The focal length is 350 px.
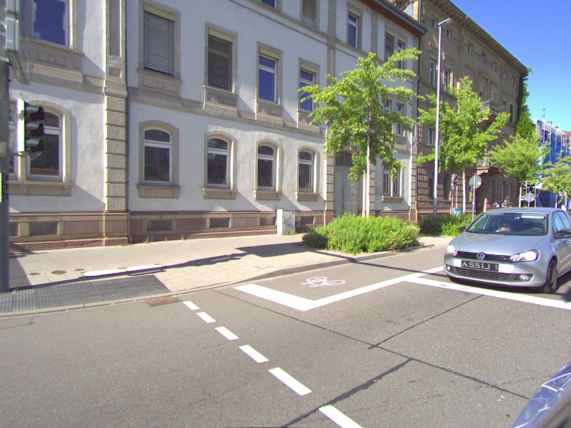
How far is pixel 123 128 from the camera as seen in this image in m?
10.7

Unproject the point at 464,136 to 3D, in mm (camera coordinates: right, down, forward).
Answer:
(9117, -3818, 18516)

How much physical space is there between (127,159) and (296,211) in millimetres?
7739

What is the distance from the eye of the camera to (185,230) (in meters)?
12.5

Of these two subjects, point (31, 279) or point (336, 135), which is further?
point (336, 135)

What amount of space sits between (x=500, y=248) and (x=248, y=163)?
9.83 meters

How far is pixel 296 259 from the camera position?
29.4 feet

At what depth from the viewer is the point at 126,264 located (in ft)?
26.4

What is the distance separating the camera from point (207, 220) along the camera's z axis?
13.1m

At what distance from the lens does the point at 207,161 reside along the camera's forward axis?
13.1 m

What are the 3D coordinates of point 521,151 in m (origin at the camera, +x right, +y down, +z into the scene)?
(16.09, -4.13, 24.94)

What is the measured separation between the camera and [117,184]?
10.7m

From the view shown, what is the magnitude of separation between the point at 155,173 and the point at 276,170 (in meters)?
5.43

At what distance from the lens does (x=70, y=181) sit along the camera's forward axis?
9.78m

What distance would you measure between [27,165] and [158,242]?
13.5ft

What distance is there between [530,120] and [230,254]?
38860 mm

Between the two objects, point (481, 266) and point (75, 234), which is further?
point (75, 234)

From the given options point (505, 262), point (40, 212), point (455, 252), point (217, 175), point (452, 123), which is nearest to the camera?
point (505, 262)

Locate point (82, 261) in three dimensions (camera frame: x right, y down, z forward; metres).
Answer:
(-4.72, 1.07, 8.03)

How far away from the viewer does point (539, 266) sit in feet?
19.9

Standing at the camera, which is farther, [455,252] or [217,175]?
[217,175]

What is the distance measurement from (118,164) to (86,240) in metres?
2.38

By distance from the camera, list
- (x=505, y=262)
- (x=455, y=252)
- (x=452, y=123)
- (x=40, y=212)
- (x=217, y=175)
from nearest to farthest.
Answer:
(x=505, y=262), (x=455, y=252), (x=40, y=212), (x=217, y=175), (x=452, y=123)
